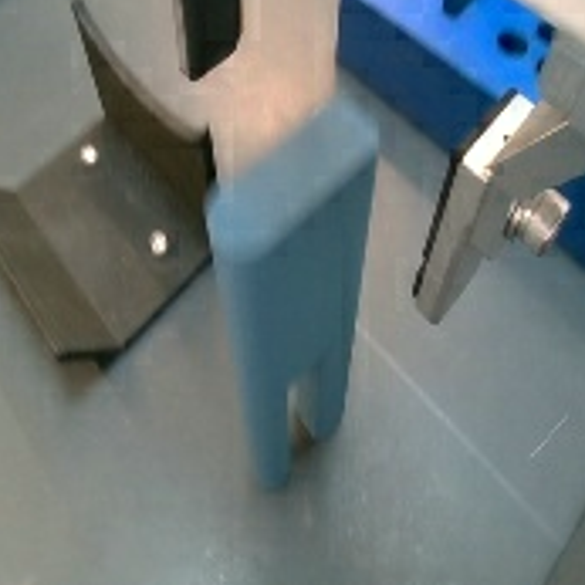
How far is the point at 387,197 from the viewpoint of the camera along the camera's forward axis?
0.331 metres

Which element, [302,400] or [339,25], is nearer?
[302,400]

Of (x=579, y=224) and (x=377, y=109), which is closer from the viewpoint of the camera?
(x=579, y=224)

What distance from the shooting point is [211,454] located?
26.6cm

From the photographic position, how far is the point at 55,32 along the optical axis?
1.315 ft

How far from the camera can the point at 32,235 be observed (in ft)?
1.003

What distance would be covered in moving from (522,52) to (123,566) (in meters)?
0.308

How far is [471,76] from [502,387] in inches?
5.23

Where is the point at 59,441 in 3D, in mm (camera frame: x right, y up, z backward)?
(-119, -57, -269)

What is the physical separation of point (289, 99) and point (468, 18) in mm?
122

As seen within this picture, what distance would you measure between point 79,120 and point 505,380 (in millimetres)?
300

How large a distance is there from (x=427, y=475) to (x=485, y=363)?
0.191 feet

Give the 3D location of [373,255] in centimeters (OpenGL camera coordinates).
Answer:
(4.8, 1.7, -31.4)

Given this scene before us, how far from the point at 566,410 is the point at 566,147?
0.699 ft

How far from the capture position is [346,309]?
0.197 metres

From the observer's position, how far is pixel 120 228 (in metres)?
0.315

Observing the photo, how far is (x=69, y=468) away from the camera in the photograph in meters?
0.263

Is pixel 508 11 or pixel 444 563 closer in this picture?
pixel 444 563

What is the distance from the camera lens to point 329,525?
252mm

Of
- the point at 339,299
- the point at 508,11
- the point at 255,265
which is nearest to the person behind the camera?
the point at 255,265

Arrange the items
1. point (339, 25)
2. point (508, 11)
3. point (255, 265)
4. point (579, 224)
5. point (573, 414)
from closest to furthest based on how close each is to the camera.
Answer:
1. point (255, 265)
2. point (573, 414)
3. point (579, 224)
4. point (508, 11)
5. point (339, 25)

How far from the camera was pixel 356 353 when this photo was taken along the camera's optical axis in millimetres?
288

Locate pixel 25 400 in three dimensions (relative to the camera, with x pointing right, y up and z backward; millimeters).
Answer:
(-142, -43, -278)
